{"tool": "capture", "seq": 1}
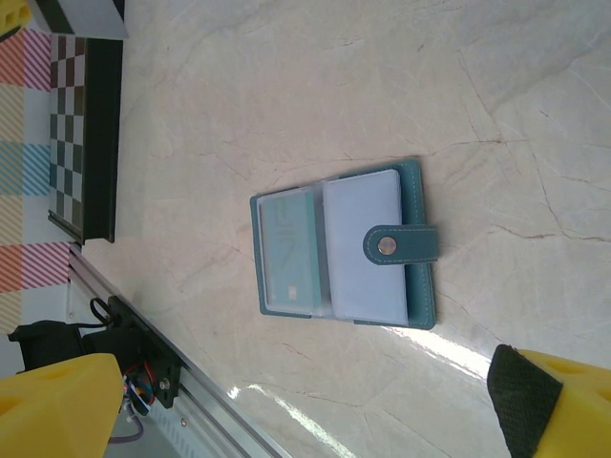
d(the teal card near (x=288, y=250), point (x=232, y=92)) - 16 cm
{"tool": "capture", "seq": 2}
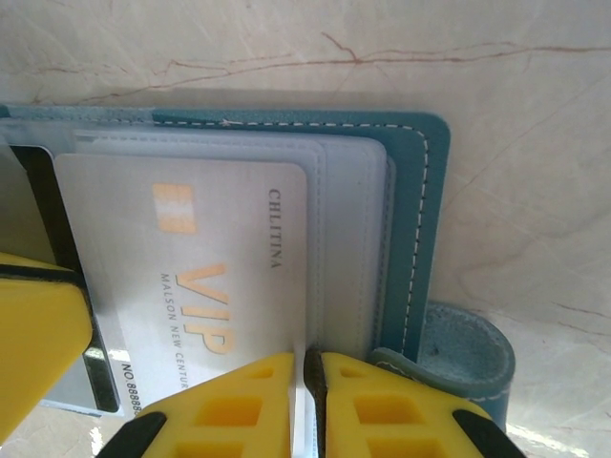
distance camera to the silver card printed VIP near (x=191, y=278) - 9 cm
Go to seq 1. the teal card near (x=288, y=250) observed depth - 30 cm
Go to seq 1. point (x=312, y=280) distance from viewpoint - 28 cm
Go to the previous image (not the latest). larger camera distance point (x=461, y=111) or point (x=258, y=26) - point (x=258, y=26)
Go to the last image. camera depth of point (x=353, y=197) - 7 cm
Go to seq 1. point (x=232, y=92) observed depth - 35 cm
